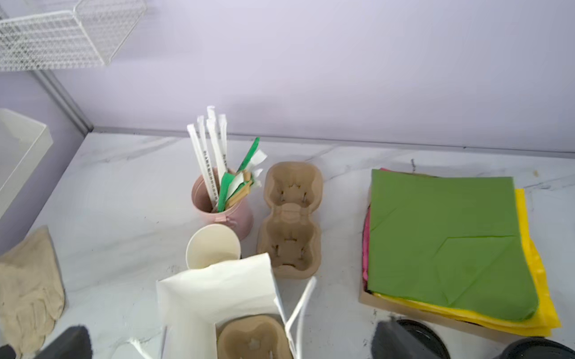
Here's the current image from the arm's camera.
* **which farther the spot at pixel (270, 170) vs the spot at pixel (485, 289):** The spot at pixel (270, 170)
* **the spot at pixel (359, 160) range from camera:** 26.1 in
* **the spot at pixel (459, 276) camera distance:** 19.3 in
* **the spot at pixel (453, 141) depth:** 26.9 in
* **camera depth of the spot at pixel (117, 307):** 20.6 in
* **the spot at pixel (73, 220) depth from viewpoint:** 24.8 in
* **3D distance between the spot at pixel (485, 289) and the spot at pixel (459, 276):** 1.2 in
